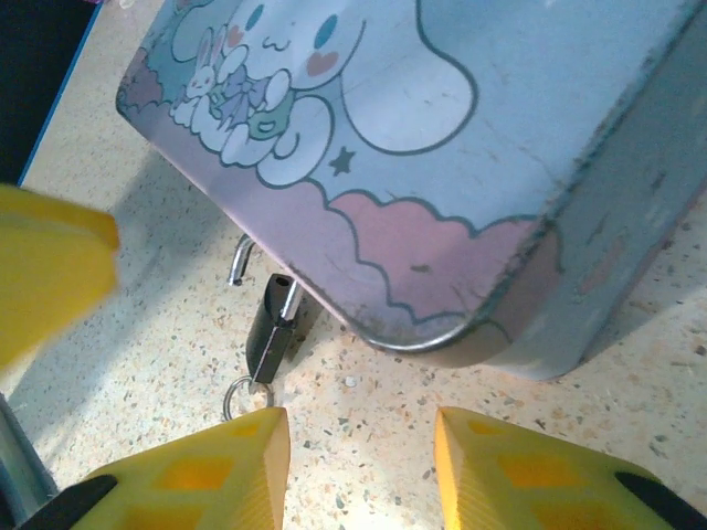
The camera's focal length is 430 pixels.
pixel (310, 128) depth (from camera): 8.6 cm
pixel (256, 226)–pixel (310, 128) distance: 2.2 cm
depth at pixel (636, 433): 10.1 cm
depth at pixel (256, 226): 8.6 cm
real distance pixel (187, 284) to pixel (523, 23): 20.9 cm
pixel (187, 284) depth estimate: 23.3 cm
